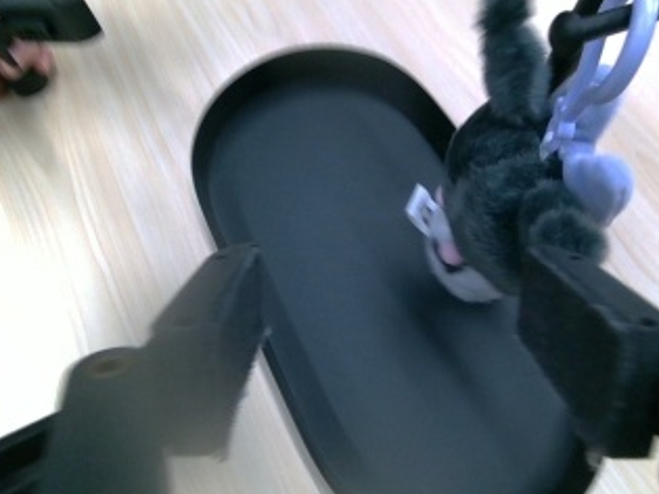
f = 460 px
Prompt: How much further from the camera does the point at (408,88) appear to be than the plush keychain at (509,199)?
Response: 11.4 cm

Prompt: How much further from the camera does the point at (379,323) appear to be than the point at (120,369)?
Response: 18.5 cm

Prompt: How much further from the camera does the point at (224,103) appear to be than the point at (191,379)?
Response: 22.1 cm

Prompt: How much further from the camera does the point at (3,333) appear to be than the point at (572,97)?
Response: 10.1 cm

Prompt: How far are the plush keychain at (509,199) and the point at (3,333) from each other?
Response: 27.5 cm

